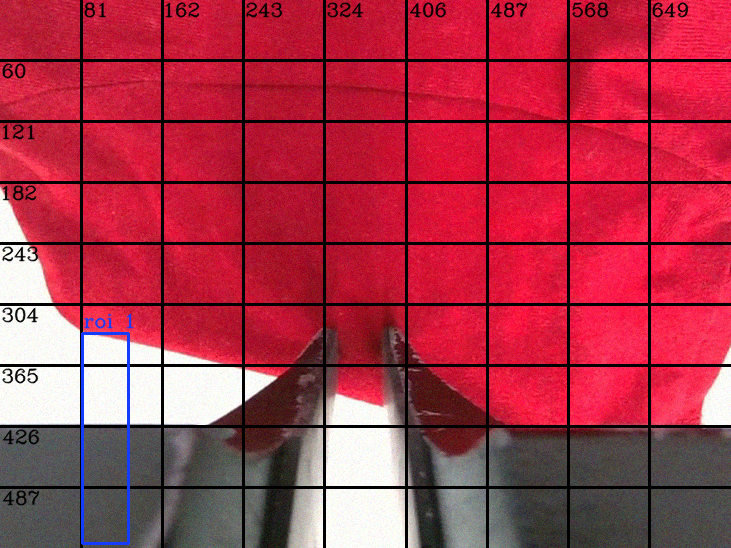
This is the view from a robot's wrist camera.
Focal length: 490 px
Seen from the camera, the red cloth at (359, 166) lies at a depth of 0.129 m.
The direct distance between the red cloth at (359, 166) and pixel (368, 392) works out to 0.071 m.
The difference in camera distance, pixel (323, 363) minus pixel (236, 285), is -0.028 m.
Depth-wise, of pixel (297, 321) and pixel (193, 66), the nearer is pixel (193, 66).
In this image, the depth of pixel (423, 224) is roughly 0.134 m.
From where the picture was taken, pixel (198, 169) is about 0.132 m away.
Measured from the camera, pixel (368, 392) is 0.156 m away.
